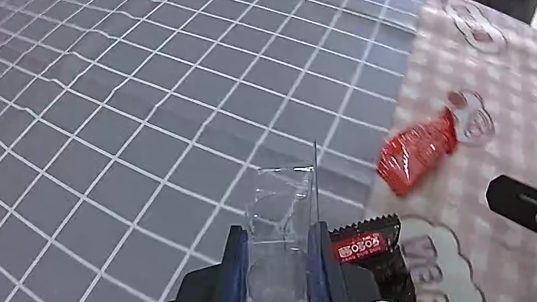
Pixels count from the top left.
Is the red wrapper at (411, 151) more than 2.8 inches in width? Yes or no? No.
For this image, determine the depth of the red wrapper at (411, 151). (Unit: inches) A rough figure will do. 10 inches from the camera.
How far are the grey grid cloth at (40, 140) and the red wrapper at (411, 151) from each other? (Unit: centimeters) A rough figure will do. approx 25 centimeters
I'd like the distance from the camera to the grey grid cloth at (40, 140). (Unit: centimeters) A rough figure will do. It's 24 centimeters away.
